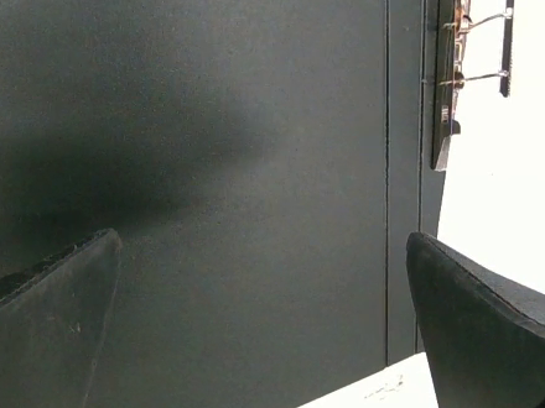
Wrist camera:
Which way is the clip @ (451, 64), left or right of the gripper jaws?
right

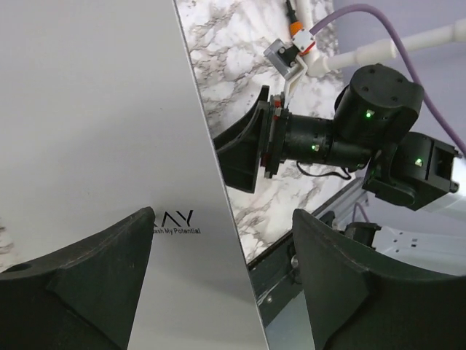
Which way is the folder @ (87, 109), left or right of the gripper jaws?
left

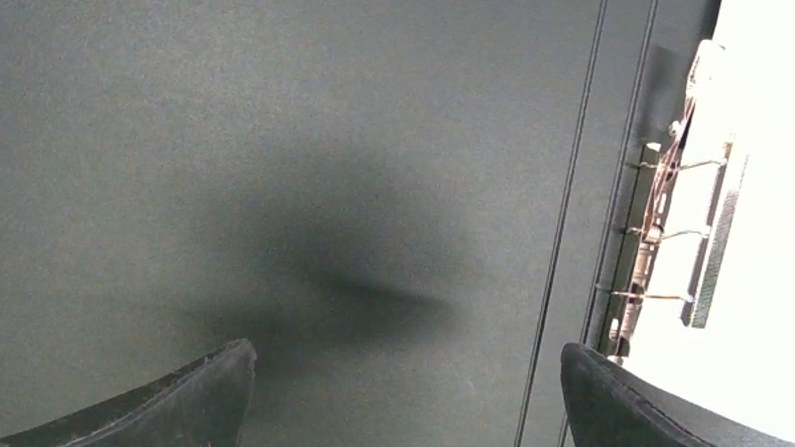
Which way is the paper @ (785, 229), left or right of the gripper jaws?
right

